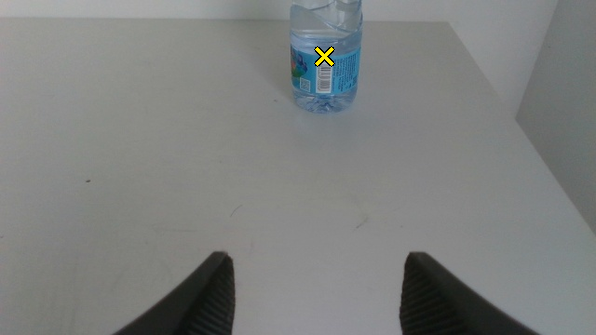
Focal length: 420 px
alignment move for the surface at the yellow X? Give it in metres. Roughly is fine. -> Right 0.02 m, then up 0.03 m
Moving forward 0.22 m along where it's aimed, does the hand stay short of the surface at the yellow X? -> Yep
